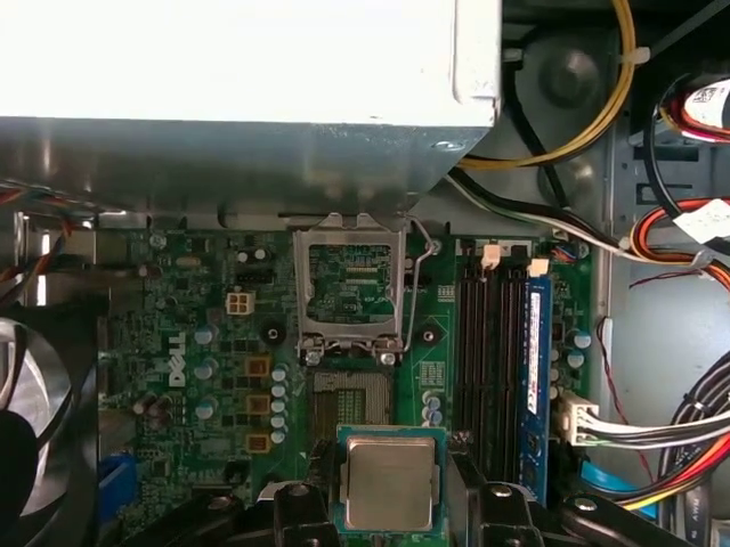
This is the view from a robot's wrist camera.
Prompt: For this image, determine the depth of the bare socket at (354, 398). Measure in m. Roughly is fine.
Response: 0.22 m.

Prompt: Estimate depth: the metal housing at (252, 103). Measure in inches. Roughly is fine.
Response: 3 in.

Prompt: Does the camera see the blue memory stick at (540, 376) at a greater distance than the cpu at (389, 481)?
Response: Yes.

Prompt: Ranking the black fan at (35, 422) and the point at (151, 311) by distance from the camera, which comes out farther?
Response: The point at (151, 311).

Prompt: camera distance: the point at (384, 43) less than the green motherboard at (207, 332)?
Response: Yes.

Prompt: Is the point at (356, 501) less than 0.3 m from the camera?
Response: Yes.

